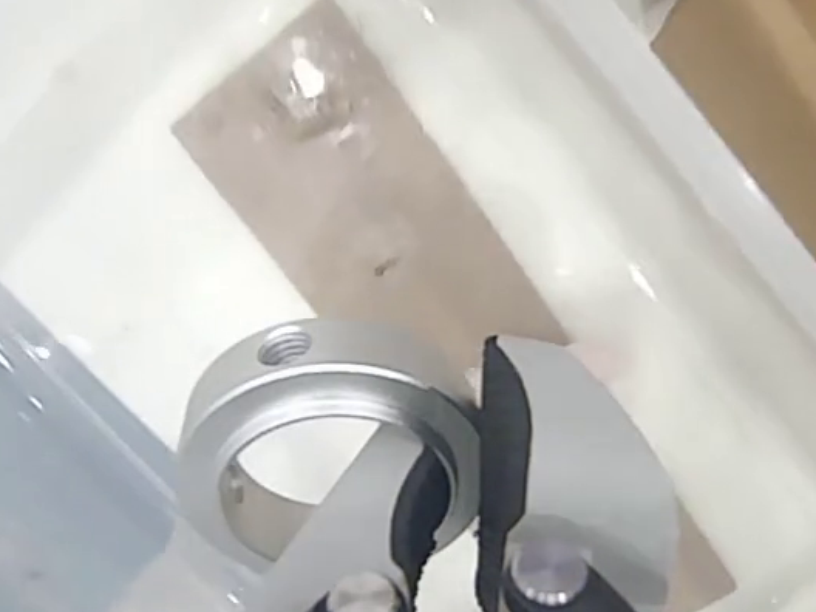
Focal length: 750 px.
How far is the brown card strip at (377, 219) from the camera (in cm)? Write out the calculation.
Actual size ~ 5.6 cm
Opposite edges: (293, 283), (448, 167)
Apparent size = sqrt((448 - 293)**2 + (283 - 167)**2) = 194 px
Depth = focal length * actual size / apparent size = 750 * 5.6 / 194 = 21.6 cm
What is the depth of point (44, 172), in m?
0.215
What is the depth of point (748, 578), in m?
0.235
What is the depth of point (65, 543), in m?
0.212
